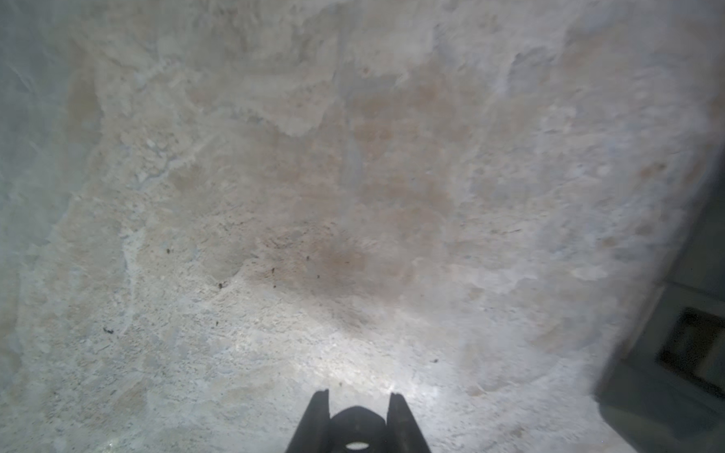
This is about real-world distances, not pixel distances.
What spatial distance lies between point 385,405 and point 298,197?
10.6cm

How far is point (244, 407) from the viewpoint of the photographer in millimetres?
130

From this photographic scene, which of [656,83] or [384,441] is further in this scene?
[656,83]

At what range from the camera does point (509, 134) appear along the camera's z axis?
122 mm

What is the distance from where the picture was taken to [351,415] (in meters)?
0.09

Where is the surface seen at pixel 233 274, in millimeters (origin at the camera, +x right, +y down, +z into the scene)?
(-59, 21, 122)

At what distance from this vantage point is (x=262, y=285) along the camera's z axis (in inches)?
4.86

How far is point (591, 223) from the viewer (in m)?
0.13

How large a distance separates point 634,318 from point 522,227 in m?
0.07

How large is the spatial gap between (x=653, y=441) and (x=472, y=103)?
15.4 centimetres

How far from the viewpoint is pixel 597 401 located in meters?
0.14

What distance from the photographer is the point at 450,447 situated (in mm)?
139

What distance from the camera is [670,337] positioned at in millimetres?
120

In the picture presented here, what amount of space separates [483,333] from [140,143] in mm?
173

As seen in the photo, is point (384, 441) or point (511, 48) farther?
point (511, 48)

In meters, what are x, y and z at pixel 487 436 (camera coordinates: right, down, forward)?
(0.067, 0.104, 0.139)

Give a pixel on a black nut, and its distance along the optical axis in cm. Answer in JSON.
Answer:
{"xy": [358, 426], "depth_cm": 8.3}
